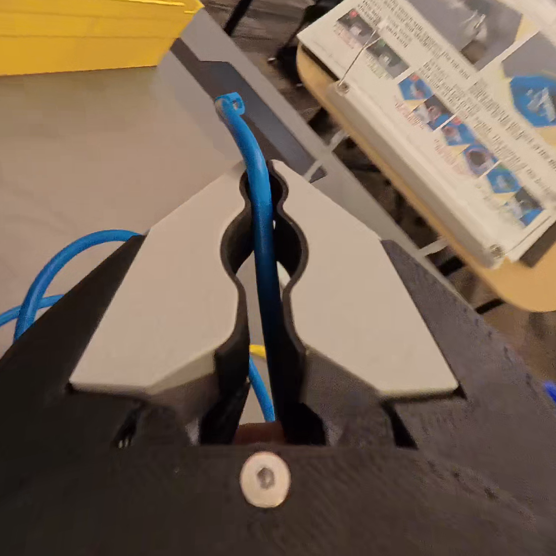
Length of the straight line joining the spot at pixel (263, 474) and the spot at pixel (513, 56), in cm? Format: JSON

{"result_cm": 45.0}

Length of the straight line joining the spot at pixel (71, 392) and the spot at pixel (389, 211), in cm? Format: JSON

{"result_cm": 235.5}

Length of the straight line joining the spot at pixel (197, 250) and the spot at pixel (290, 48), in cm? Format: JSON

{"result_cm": 277.0}

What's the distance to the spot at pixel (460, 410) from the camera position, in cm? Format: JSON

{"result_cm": 6.8}

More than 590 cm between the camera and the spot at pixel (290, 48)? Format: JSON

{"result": false}

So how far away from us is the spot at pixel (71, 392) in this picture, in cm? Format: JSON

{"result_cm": 6.7}

